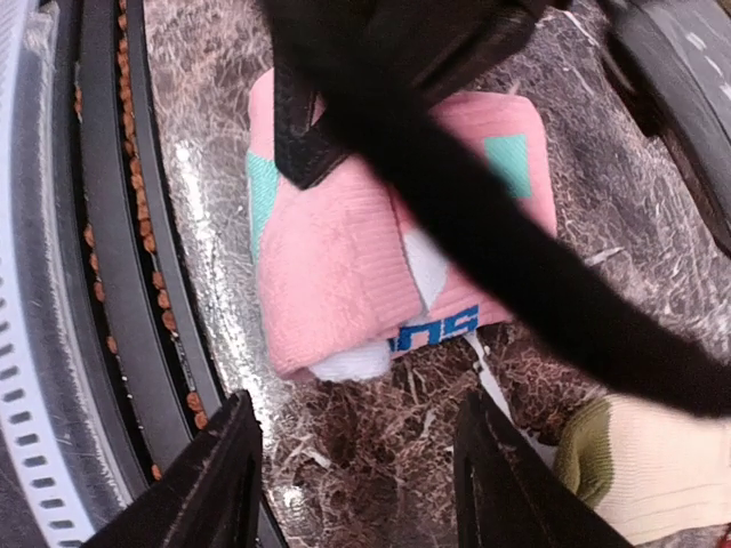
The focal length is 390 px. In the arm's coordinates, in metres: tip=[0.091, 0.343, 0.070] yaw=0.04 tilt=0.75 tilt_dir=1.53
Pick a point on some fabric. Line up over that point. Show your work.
Fabric: pixel (648, 465)
Spot straight below the gripper: (348, 379)
Gap right in the image: about 0.138 m
Gap up in the image: about -0.052 m
Image right, in the arm's axes = (cos(yaw), sin(yaw)) = (cos(0.04), sin(0.04)) = (0.999, 0.040)
Image up, in the arm's axes = (-sin(yaw), cos(yaw)) = (-0.040, 0.999)
Move = gap right * image right + gap up * image up = 0.138 * (0.999, 0.040) + (-0.052) * (-0.040, 0.999) = (0.140, -0.046) m
New position = tip + move = (0.091, 0.343) + (0.140, -0.046) = (0.231, 0.297) m
Distance to move = sqrt(0.140^2 + (-0.046)^2) = 0.147 m
Already lined up (within 0.02 m)? 0.147 >= 0.02, so no
